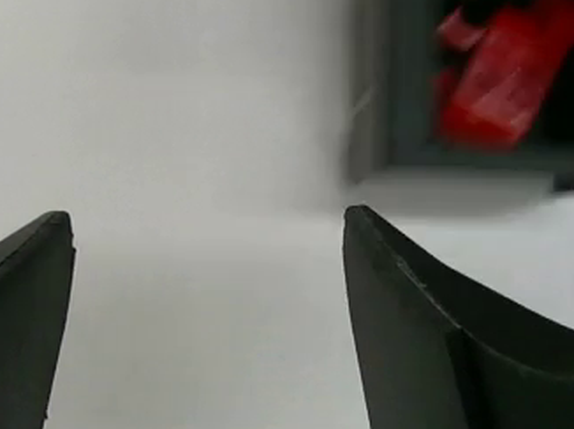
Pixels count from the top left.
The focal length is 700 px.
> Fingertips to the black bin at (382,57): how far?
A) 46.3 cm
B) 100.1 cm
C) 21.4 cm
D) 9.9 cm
D
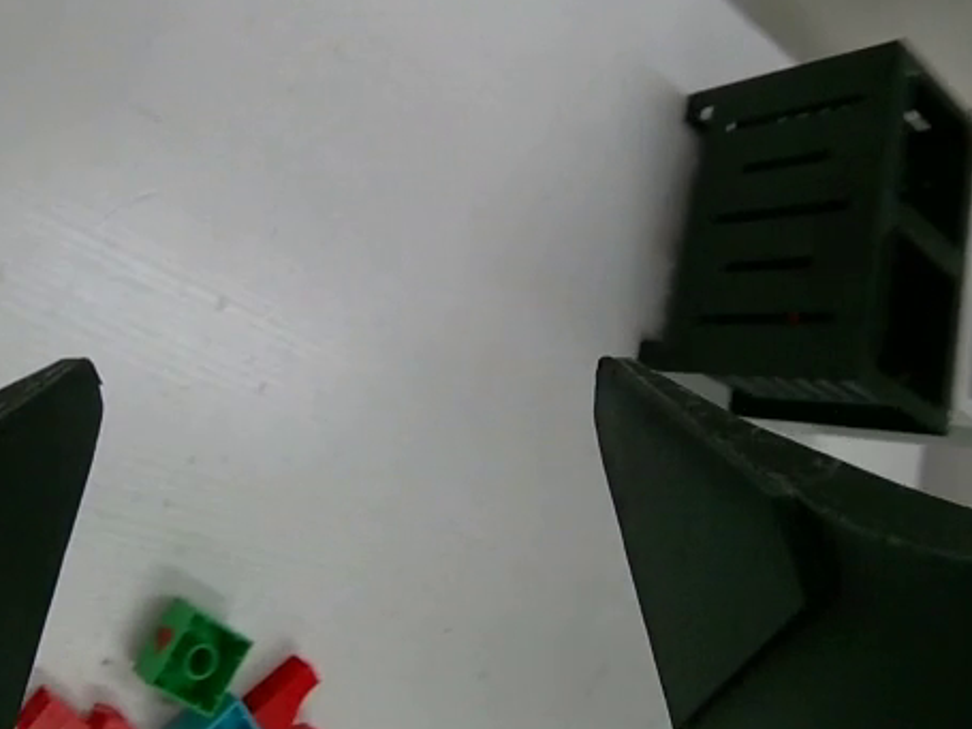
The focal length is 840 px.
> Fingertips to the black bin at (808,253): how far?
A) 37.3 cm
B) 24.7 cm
A
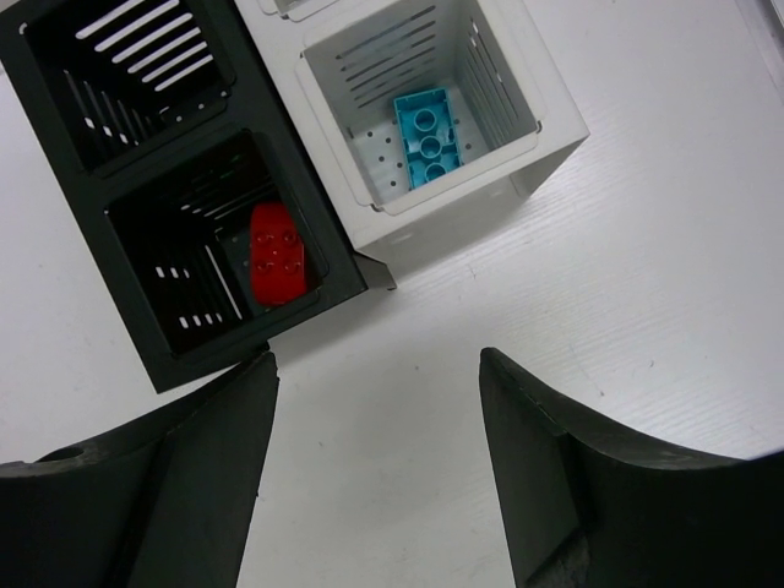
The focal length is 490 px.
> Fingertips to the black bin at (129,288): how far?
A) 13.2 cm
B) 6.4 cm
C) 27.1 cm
A
